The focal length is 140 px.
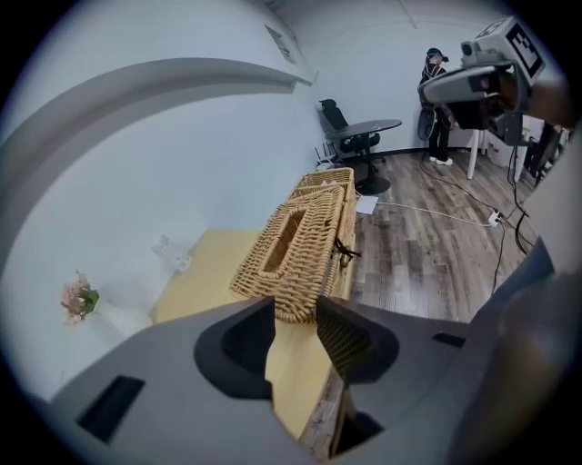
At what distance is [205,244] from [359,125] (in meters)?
1.721

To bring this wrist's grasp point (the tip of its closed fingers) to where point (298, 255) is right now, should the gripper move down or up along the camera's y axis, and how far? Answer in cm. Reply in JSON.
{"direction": "up", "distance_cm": 2.6}

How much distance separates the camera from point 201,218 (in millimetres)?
545

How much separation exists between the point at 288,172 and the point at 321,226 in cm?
111.2

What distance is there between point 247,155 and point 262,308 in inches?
35.57

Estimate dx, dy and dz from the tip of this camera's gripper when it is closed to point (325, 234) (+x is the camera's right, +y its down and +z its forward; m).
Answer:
(0.028, -0.049, 0.044)

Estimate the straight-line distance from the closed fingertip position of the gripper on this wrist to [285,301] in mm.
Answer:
25

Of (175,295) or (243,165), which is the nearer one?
(175,295)

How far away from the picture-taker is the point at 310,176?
32.4cm

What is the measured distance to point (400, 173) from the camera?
1480mm

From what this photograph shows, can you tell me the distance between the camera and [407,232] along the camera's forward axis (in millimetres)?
931

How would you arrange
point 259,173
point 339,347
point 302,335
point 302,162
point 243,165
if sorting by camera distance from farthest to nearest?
point 302,162 > point 259,173 > point 243,165 > point 302,335 > point 339,347

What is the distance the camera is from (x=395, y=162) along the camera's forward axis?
1.703 m

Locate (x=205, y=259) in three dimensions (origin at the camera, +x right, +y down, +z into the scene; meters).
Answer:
(-0.300, 0.096, 0.411)

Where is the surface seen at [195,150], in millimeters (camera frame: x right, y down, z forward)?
(-454, -373, 496)

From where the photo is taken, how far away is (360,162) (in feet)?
6.684

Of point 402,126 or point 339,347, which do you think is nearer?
point 339,347

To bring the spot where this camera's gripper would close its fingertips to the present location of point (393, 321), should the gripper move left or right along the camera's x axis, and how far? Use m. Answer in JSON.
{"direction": "right", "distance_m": 0.036}

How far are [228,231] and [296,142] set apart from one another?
1.246 metres

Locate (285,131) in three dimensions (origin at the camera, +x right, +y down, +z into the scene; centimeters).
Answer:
(-8.2, -93.1, 110.8)

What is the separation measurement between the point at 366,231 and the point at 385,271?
0.399 m

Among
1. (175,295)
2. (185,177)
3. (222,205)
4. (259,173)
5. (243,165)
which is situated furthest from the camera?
(259,173)

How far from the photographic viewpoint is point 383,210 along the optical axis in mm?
1193

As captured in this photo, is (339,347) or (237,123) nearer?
(339,347)

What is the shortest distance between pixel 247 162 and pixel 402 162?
2214 millimetres

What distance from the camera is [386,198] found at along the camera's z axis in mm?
1279

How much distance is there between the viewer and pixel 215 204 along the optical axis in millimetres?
602
